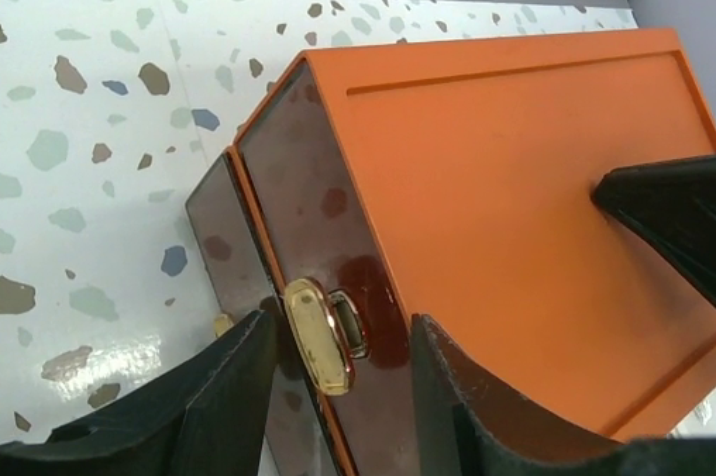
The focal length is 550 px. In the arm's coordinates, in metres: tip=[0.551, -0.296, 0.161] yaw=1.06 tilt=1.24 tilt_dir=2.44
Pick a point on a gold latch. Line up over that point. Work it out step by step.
Gold latch: at (319, 338)
Where the gripper would land: (301, 340)
Offset right in the picture: about 0.005 m
Offset up in the picture: about 0.001 m
Picture right, in the arm's axes = (cos(yaw), sin(yaw)) = (cos(1.06), sin(1.06)) = (0.489, 0.872)
Picture up, in the arm's axes = (-sin(yaw), cos(yaw)) = (-0.872, 0.489)
Move = offset right * picture right + offset up * picture up = 0.005 * (0.489, 0.872) + 0.001 * (-0.872, 0.489) = (0.002, 0.005) m
New position = tip + move = (0.551, -0.296) + (0.002, 0.005) = (0.553, -0.291) m
Distance to move = sqrt(0.002^2 + 0.005^2) = 0.005 m
Lined up before moving (within 0.02 m)? 0.005 < 0.02, so yes
